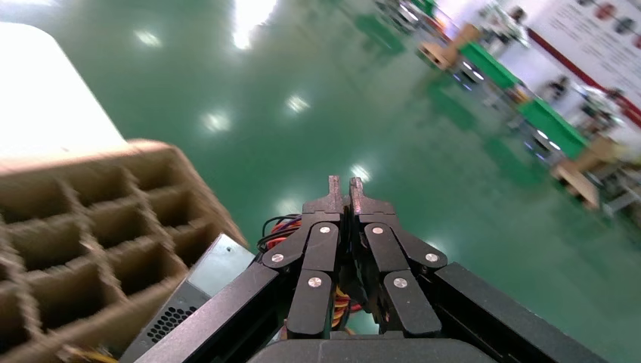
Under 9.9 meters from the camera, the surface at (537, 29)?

yes

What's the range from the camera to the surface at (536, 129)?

5.67 meters

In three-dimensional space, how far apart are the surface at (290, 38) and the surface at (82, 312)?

3.61 meters

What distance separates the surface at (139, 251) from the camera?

0.52 meters

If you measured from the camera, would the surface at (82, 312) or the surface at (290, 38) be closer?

the surface at (82, 312)

